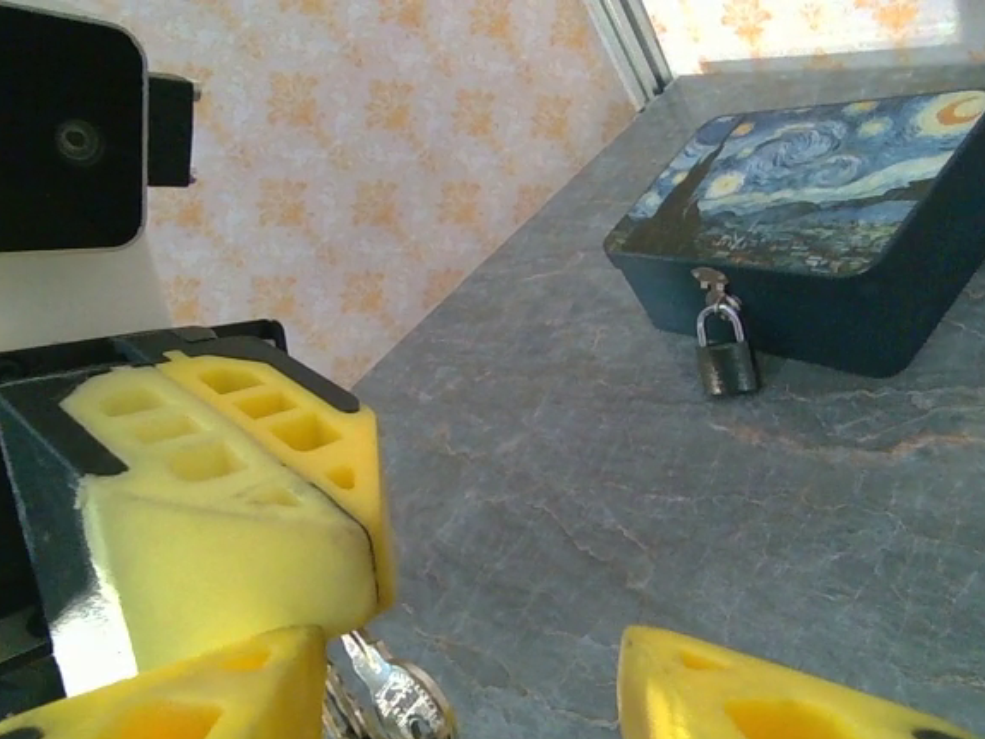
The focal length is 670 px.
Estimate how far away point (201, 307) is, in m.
0.66
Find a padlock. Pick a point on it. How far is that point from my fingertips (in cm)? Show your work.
Where the fingertips would meet: pixel (473, 658), depth ≈ 9.3 cm
Padlock: pixel (728, 372), depth ≈ 37.4 cm
Forward = object depth - fingertip depth = 37.4 - 9.3 = 28.1 cm
Right of the fingertips ≈ 14.4 cm
Down from the fingertips ≈ -5.4 cm
Total distance = √(forward² + right² + down²) = √(28.1² + 14.4² + (-5.4)²) = 32.0 cm
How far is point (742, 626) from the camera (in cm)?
29.8
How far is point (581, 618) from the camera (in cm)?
34.8
